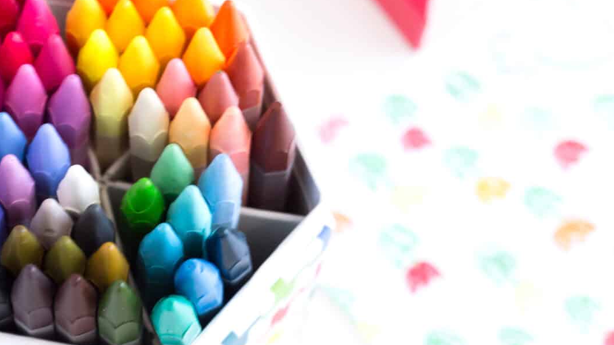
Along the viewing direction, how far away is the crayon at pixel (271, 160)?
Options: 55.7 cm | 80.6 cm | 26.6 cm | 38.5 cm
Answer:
38.5 cm
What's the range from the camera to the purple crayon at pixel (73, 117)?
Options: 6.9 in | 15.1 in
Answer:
15.1 in
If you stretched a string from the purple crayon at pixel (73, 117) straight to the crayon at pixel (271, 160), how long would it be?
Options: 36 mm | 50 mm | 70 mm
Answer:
50 mm
